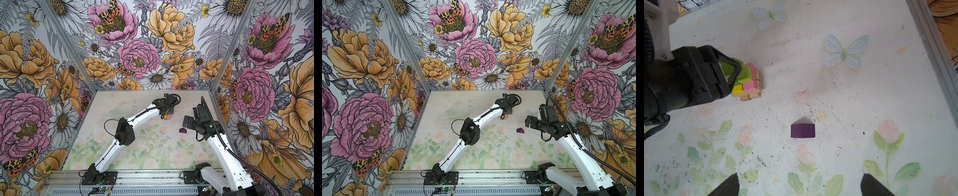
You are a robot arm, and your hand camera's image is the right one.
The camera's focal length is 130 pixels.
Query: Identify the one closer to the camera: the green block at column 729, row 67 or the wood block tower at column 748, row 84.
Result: It's the green block.
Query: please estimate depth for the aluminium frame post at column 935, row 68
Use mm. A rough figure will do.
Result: It's roughly 276 millimeters from the lens.
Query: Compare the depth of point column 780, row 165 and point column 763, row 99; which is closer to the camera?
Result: Closer: point column 780, row 165
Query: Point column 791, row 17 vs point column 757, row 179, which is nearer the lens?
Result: Point column 757, row 179 is closer to the camera.
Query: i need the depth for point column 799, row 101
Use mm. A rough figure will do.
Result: Somewhere near 310 millimeters.
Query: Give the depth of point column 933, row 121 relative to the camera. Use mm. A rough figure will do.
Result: It's 252 millimeters away.
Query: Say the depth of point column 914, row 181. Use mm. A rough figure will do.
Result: It's 232 millimeters away.
